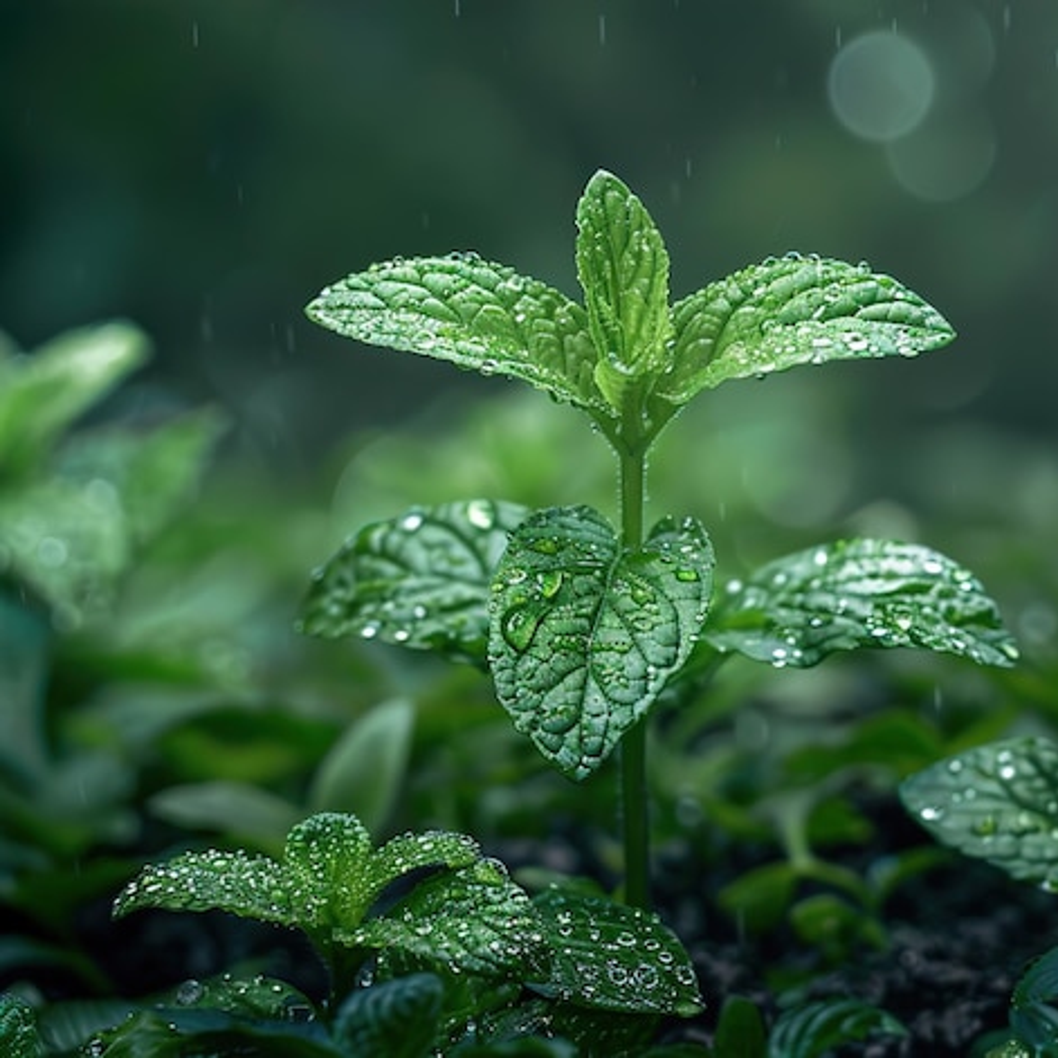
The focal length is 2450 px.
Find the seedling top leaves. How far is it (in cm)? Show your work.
Location: (627, 320)
Endpoints: (308, 311), (951, 329)
Span in pixels = √((951 - 308)² + (329 - 311)²) = 643 px
Physical span ≈ 7.2 cm
Depth = focal length × physical span / span in pixels = 2450 × 7.2 / 643 = 27.4 cm
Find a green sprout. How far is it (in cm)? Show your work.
Location: (600, 571)
Endpoints: (311, 315), (1011, 659)
Span in pixels = √((1011 - 311)² + (659 - 315)²) = 780 px
Physical span ≈ 8.6 cm
Depth = focal length × physical span / span in pixels = 2450 × 8.6 / 780 = 27.0 cm
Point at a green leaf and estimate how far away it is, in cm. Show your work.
Location: (859, 605)
Endpoints: (715, 612), (993, 605)
Span in pixels = √((993 - 715)² + (612 - 605)²) = 278 px
Physical span ≈ 3.1 cm
Depth = focal length × physical span / span in pixels = 2450 × 3.1 / 278 = 27.3 cm
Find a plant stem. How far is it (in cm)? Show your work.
Location: (639, 733)
Endpoints: (625, 445), (634, 904)
Span in pixels = √((634 - 625)² + (904 - 445)²) = 459 px
Physical span ≈ 5.2 cm
Depth = focal length × physical span / span in pixels = 2450 × 5.2 / 459 = 27.8 cm
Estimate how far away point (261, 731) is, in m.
0.35
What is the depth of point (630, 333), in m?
0.28
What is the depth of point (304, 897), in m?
0.26
